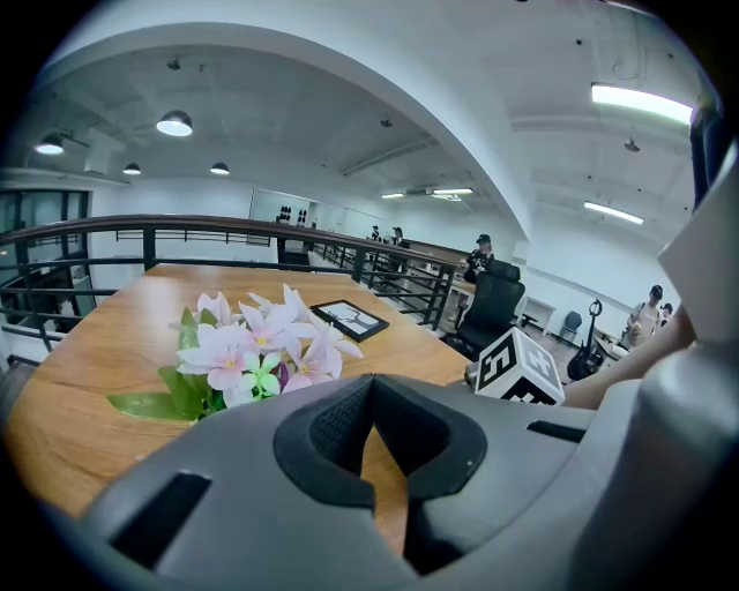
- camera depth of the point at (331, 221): 5.66 m
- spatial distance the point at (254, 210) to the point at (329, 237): 5.83 m
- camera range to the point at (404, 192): 5.15 m
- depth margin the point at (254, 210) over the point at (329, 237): 3.88 m
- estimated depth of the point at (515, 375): 0.12 m
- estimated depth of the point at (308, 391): 0.08 m
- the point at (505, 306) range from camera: 1.50 m
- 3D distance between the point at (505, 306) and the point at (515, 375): 1.86 m
